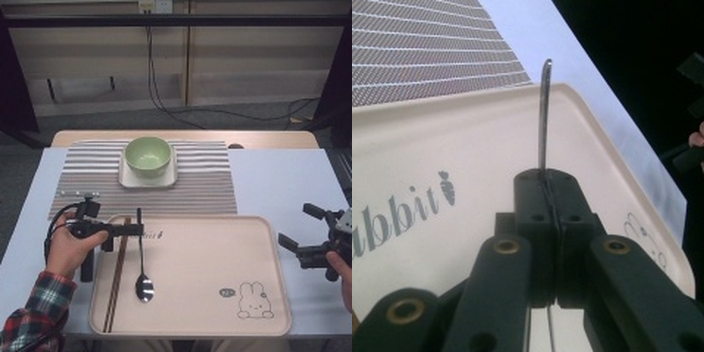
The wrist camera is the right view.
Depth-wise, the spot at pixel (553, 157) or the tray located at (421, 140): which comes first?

The tray located at (421, 140)

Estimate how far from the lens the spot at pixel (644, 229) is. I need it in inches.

Approx. 14.0 inches

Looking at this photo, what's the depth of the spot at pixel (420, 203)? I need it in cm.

Approx. 15.2 centimetres

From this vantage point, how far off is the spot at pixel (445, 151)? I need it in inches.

Approx. 7.1 inches

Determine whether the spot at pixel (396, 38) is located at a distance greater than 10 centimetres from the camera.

Yes

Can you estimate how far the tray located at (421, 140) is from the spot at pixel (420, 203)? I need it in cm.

Approx. 3.9 centimetres

